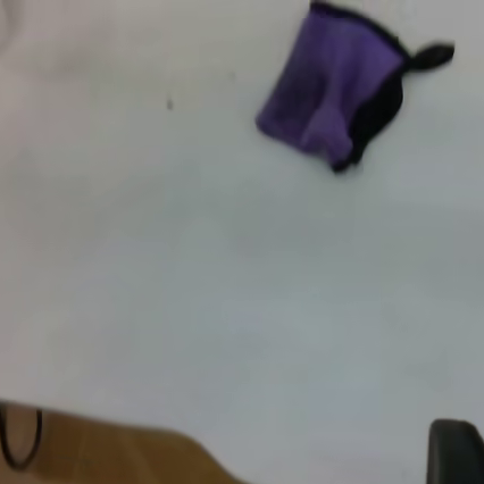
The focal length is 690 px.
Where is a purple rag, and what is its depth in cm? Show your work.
Position in the image: (339, 91)
Endpoints: (288, 58), (398, 110)
Size in the image = sqrt((398 - 288)**2 + (110 - 58)**2) = 122 px
Real size ~ 9.3 cm
Distance = focal length * real size / size in the image = 690 * 9.3 / 122 = 52.6 cm
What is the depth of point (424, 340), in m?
0.46
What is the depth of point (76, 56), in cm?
55.7
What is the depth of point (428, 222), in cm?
49.0
